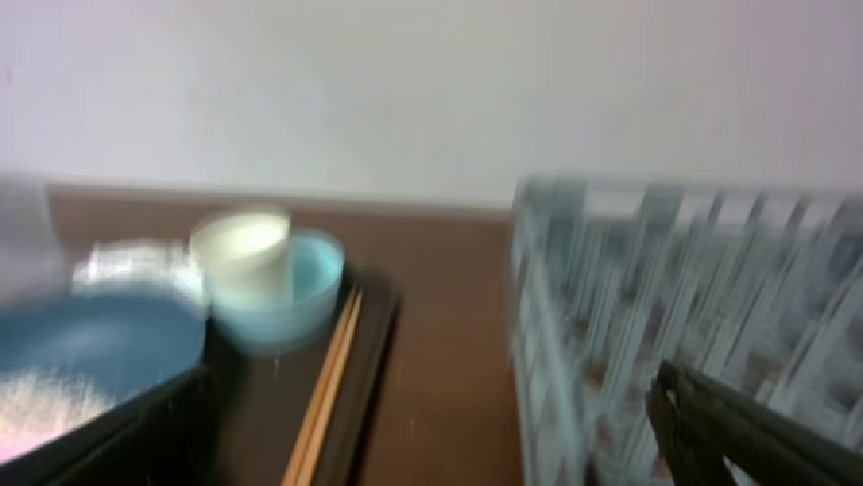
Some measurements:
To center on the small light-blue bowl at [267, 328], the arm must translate left.
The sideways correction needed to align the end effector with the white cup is sixteen centimetres to the left.
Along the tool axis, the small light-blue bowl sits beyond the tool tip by twenty-two centimetres.
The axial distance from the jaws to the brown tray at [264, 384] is eighteen centimetres.
